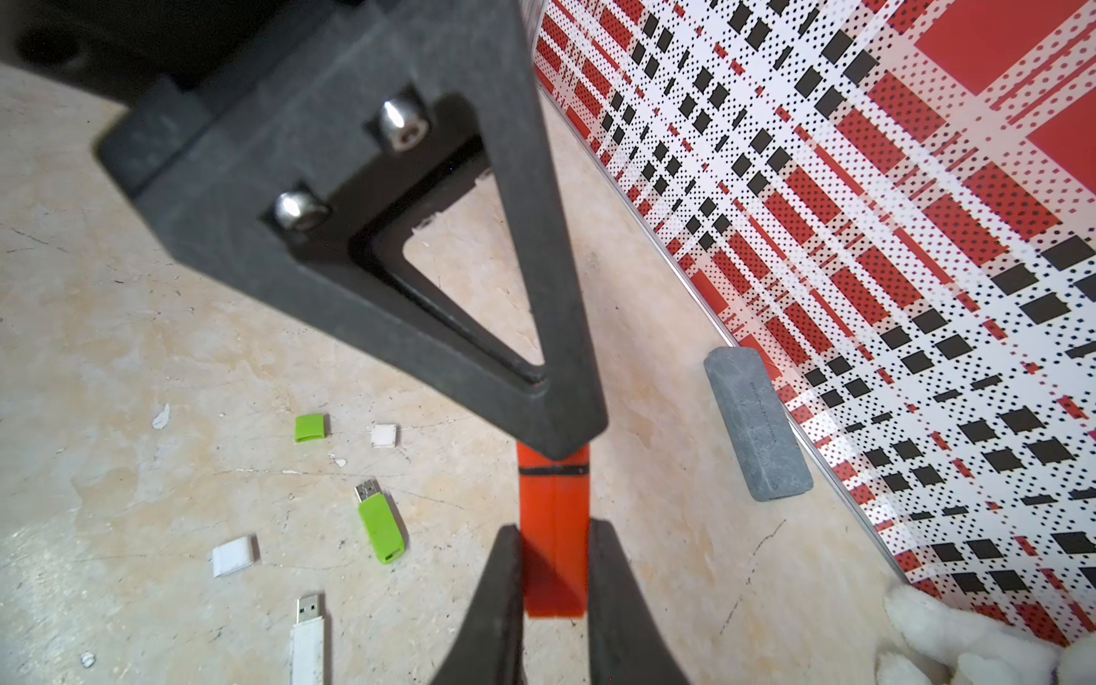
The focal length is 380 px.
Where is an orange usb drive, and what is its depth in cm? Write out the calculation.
Location: (554, 569)
Edge pixels: (521, 530), (589, 529)
Span in pixels = √((589 - 521)² + (530 - 529)²) = 68 px
Physical span ≈ 1.6 cm
Distance from the camera = focal length × physical span / span in pixels = 380 × 1.6 / 68 = 8.9 cm
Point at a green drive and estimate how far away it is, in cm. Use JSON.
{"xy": [383, 528], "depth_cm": 27.6}
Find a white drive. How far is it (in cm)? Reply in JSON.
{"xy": [309, 644], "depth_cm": 23.5}
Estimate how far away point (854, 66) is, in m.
0.38
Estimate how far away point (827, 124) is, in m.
0.41
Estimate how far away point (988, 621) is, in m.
0.35
